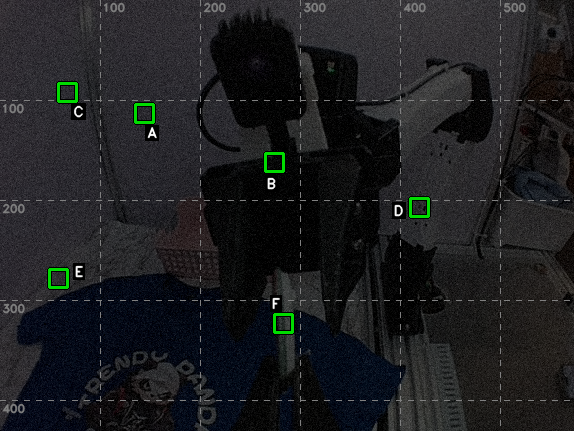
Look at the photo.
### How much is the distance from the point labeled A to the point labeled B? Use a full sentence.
distance from the point labeled A to the point labeled B is roughly 67.6 centimeters

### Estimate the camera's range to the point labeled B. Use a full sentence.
From the viewpoint of this photo, the point labeled B is 16.3 centimeters away.

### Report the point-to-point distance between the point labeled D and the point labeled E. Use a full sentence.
The point labeled D and the point labeled E sit about 77.0 centimeters from each other.

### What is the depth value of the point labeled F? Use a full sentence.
From the viewpoint of this photo, the point labeled F is 8.1 centimeters away.

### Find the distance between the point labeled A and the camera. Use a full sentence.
The depth of the point labeled A is 69.8 centimeters.

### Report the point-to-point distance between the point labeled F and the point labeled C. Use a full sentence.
The distance from the point labeled F to the point labeled C is 81.4 centimeters.

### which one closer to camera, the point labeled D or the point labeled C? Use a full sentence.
Of the point labeled D and the point labeled C, the lower depth value goes to the point labeled D.

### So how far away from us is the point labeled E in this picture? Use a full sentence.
The point labeled E has a depth from the camera of 56.9 centimeters.

